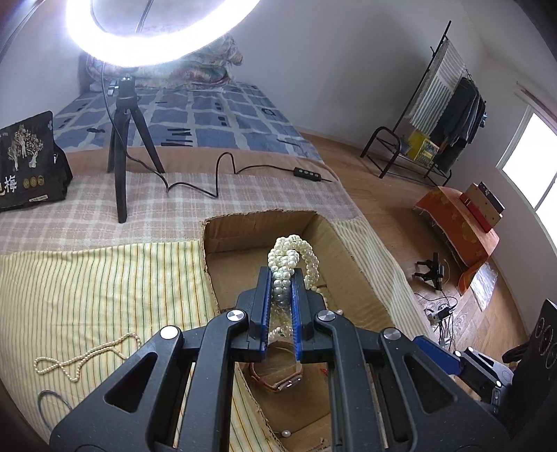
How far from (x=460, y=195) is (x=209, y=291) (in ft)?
6.711

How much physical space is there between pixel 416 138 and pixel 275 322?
7.178ft

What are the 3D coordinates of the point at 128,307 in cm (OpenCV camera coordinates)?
(-16.4, 9.6, 17.7)

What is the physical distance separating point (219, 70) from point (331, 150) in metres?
1.138

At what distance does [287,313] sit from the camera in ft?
0.358

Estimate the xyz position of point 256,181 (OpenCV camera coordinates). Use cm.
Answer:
(-4.4, -7.5, 41.6)

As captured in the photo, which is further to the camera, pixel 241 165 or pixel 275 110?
pixel 275 110

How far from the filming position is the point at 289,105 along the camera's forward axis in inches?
58.59

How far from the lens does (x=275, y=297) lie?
0.109 metres

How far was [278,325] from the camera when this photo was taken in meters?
0.110

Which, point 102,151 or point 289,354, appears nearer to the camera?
point 289,354

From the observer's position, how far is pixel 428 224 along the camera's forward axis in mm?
1386

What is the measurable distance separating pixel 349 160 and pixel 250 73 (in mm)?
1016

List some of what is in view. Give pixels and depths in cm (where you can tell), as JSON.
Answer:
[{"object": "bunched pearl necklace", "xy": [291, 259]}, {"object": "cardboard box", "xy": [359, 276], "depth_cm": 24.7}]

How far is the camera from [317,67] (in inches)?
50.70

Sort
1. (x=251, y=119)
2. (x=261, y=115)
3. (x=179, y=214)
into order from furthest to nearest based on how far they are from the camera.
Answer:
1. (x=261, y=115)
2. (x=251, y=119)
3. (x=179, y=214)

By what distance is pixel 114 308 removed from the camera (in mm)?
167

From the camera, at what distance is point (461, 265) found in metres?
1.111
